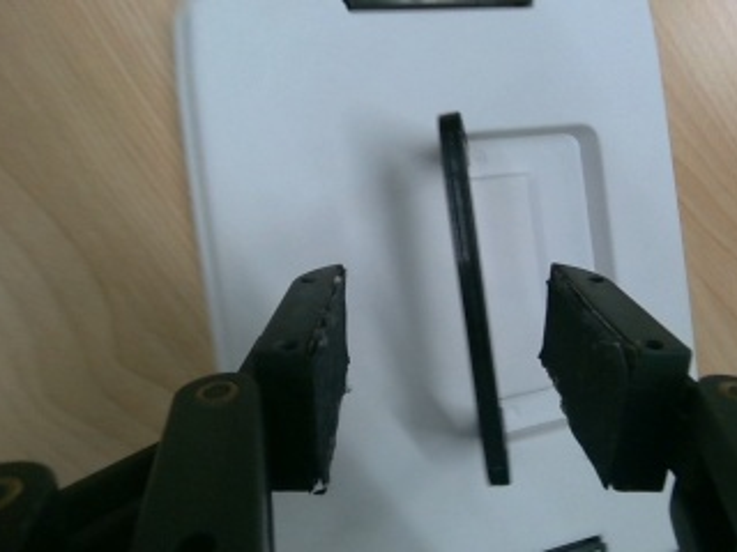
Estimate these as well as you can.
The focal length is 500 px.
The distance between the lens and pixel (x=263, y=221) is 16.3 centimetres.
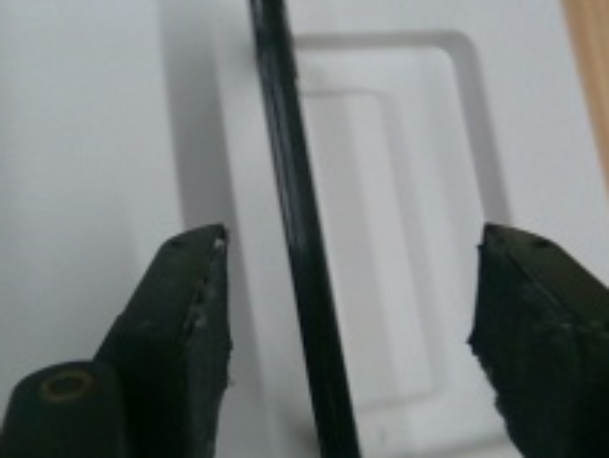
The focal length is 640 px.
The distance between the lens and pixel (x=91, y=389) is 6.7 centimetres.
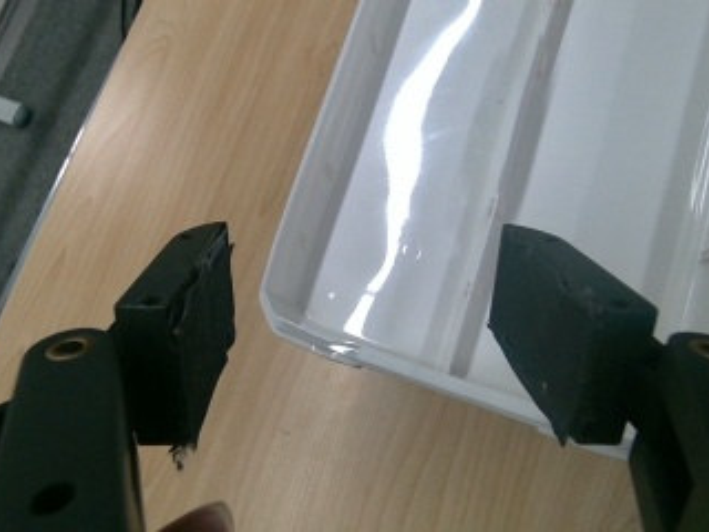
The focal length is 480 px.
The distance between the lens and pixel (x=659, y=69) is 21.2 centimetres.
